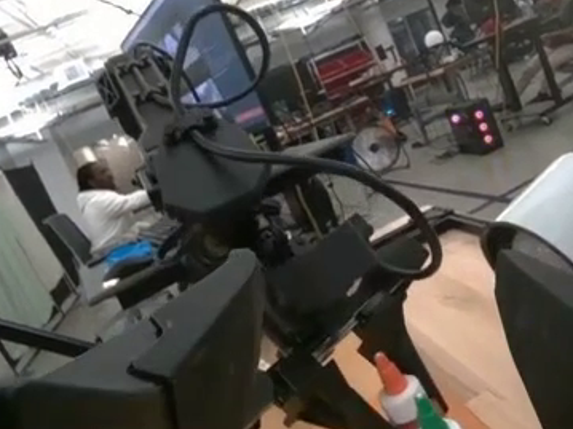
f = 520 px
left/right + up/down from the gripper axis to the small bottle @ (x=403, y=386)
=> Shift 31 mm to the right and 168 mm down.
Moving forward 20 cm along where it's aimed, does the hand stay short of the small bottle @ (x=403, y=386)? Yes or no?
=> no
